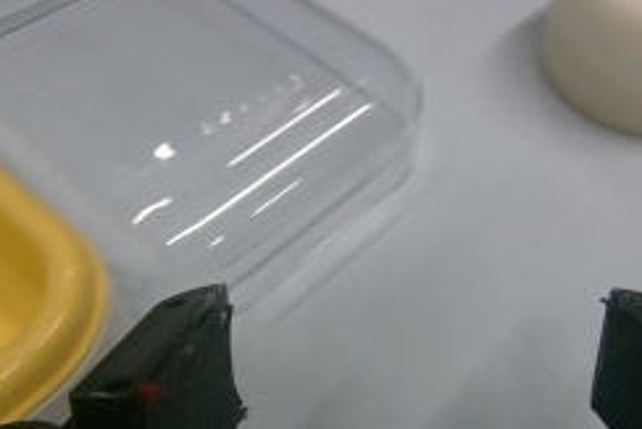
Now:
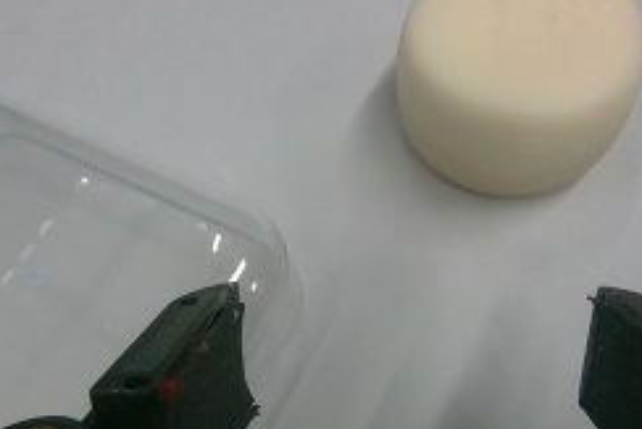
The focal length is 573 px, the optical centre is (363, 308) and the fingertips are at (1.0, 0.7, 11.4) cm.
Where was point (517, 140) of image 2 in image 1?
out of view
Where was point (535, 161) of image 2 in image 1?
out of view
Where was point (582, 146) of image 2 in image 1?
out of view
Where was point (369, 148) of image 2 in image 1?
[507, 67]
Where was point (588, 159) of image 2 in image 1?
out of view
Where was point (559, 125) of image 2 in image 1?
out of view
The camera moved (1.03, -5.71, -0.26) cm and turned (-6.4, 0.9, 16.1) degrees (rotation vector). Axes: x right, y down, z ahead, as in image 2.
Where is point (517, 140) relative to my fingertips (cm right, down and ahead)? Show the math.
Same point in image 1: out of view, so can't triangulate
Depth ≈ 13.9 cm
Right of the camera = (x − centre x) × depth / focal length = (517 − 363) × 13.9 / 573 = 3.7 cm
Down from the camera = (y − centre y) × depth / focal length = (140 − 308) × 13.9 / 573 = -4.1 cm
From the fingertips = (right, down, depth) − fingertips = (3.7, -4.1, 13.9) − (1.0, 0.7, 11.4) = (2.7, -4.8, 2.5) cm
Would the fingertips close on that exact spot? no
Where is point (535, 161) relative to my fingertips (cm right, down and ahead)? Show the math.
Same point in image 1: out of view, so can't triangulate
Depth ≈ 14.3 cm
Right of the camera = (x − centre x) × depth / focal length = (535 − 363) × 14.3 / 573 = 4.3 cm
Down from the camera = (y − centre y) × depth / focal length = (161 − 308) × 14.3 / 573 = -3.7 cm
From the fingertips = (right, down, depth) − fingertips = (4.3, -3.7, 14.3) − (1.0, 0.7, 11.4) = (3.3, -4.4, 2.9) cm
Would the fingertips close on that exact spot? no
